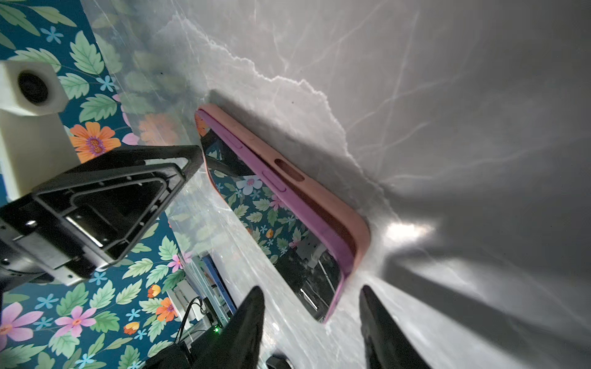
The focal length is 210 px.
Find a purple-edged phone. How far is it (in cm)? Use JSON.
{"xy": [275, 212], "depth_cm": 10.9}
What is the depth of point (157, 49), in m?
0.199
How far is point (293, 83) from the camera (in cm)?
9.4
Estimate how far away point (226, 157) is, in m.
0.132
